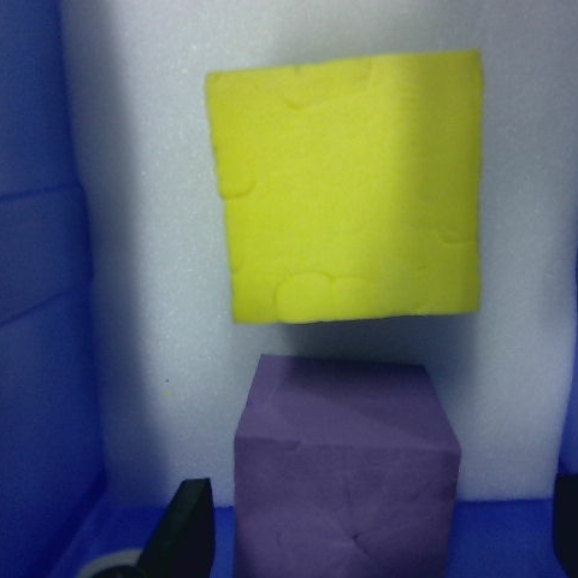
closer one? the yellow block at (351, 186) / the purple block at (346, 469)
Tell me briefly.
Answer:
It's the yellow block.
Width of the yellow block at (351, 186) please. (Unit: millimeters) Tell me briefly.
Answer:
Approximately 59 mm.
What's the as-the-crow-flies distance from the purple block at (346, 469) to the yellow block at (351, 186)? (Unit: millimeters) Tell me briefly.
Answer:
I'd say 74 mm.
